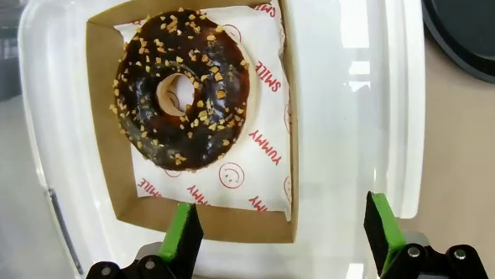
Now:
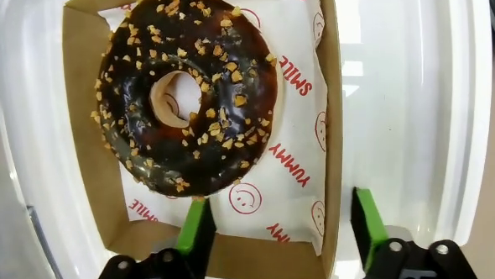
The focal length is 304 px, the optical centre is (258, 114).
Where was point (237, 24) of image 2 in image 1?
[220, 38]
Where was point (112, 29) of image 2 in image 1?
[126, 40]
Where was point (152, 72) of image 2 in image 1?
[158, 74]
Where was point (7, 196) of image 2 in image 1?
[30, 180]
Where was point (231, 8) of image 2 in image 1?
[215, 26]
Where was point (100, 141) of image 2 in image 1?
[116, 128]
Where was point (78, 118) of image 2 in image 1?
[98, 110]
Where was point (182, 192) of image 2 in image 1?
[180, 166]
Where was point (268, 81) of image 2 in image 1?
[242, 80]
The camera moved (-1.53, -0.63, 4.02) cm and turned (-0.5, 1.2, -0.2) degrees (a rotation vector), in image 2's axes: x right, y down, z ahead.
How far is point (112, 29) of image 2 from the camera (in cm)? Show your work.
In image 1: (126, 40)
Lens distortion: too large to triangulate
Depth by eye: about 15.3 cm
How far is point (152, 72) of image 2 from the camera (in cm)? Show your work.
In image 1: (158, 74)
Lens distortion: too large to triangulate
Depth by eye: about 12.2 cm
